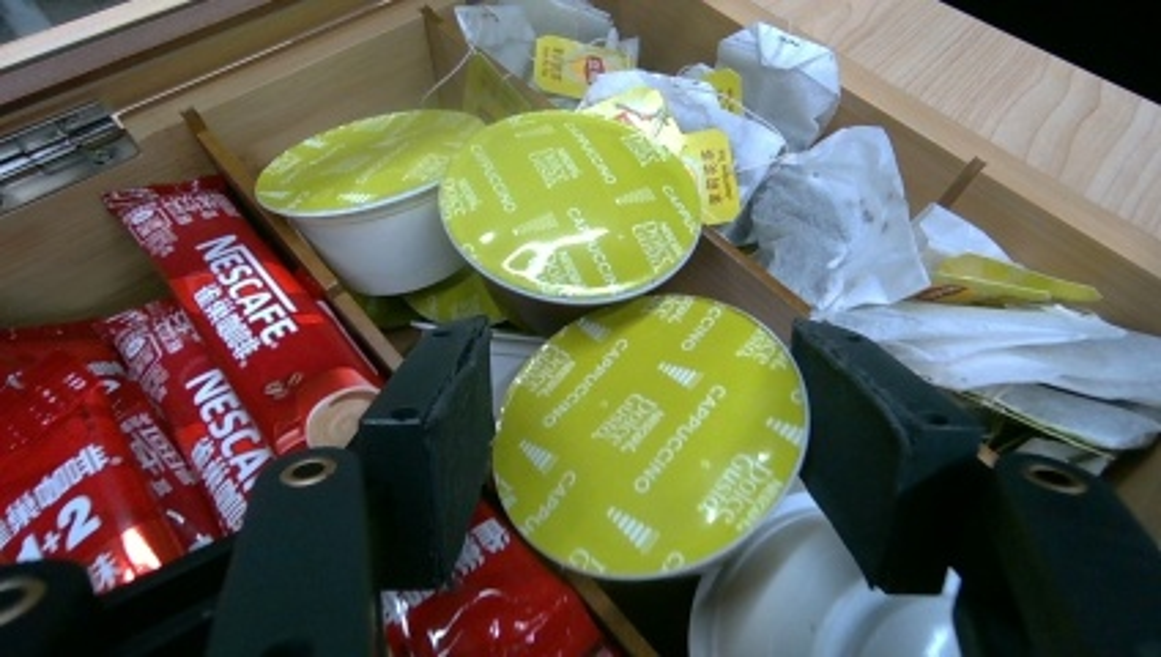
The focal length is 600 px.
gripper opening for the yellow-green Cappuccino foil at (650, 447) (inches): 1.8
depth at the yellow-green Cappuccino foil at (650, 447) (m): 0.081
